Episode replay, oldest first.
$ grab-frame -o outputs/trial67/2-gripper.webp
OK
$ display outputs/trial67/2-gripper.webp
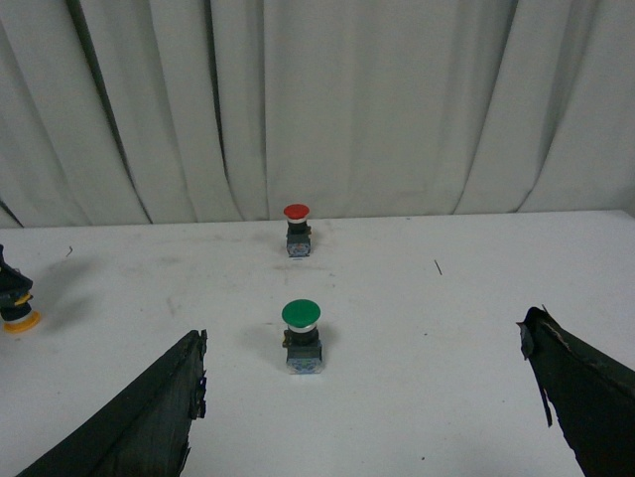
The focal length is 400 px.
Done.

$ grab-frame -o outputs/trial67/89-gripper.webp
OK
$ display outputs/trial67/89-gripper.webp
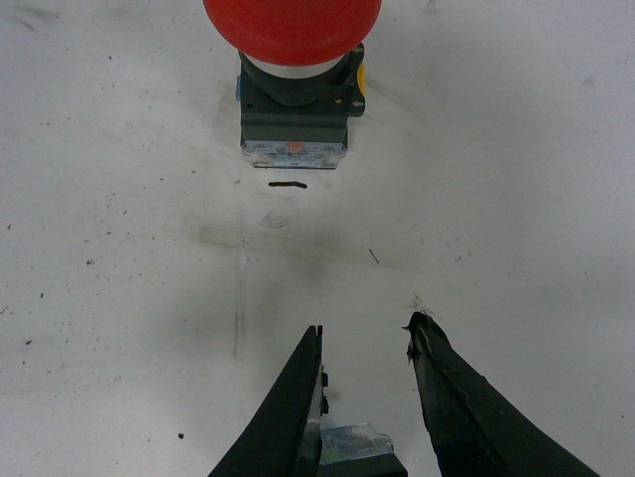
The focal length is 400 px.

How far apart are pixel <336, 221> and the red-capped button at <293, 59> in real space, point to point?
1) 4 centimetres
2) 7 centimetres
2) 7 centimetres

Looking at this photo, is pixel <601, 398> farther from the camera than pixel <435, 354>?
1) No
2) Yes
2) Yes

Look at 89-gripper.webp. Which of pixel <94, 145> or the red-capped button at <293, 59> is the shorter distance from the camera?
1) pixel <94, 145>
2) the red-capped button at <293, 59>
2) the red-capped button at <293, 59>

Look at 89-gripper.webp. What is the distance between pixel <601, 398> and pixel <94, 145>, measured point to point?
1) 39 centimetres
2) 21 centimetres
2) 21 centimetres

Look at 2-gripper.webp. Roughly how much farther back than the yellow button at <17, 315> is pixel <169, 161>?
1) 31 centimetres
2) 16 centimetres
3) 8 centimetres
2) 16 centimetres

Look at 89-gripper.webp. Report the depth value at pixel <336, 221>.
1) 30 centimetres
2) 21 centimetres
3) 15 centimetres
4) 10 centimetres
3) 15 centimetres

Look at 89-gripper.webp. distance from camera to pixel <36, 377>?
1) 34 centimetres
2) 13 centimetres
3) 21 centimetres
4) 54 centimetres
2) 13 centimetres

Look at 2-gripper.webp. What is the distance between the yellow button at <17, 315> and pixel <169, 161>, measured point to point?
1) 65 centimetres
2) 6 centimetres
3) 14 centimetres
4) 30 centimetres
4) 30 centimetres

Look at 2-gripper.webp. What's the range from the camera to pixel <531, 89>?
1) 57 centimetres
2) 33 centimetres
1) 57 centimetres

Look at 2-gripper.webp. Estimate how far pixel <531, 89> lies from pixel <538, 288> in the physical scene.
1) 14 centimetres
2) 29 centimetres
2) 29 centimetres

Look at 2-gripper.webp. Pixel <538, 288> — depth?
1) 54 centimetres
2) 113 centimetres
1) 54 centimetres

